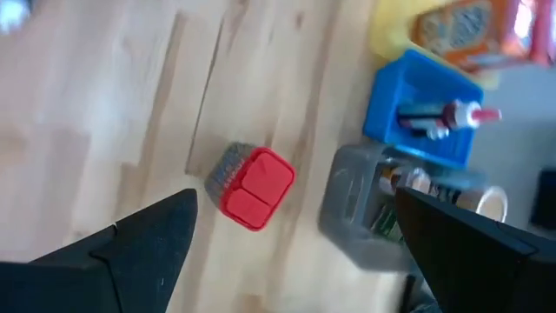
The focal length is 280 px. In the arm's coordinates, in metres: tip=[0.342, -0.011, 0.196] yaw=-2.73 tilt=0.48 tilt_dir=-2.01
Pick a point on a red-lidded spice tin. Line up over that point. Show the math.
Red-lidded spice tin: pixel (253, 186)
Spot straight below the gripper: (215, 162)
Offset right in the picture ≈ 0.018 m
Offset up in the picture ≈ -0.014 m
Picture right, in the arm's axes = (cos(yaw), sin(yaw)) = (cos(-2.73), sin(-2.73)) = (-0.916, -0.400)
Picture up, in the arm's axes = (-sin(yaw), cos(yaw)) = (0.400, -0.916)
Move = offset right * picture right + offset up * picture up = 0.018 * (-0.916, -0.400) + (-0.014) * (0.400, -0.916) = (-0.022, 0.006) m
New position = tip + move = (0.342, -0.011) + (-0.022, 0.006) = (0.320, -0.005) m
Distance to move = sqrt((-0.022)^2 + 0.006^2) = 0.023 m
Lined up before moving (within 0.02 m)? 0.023 >= 0.02, so no
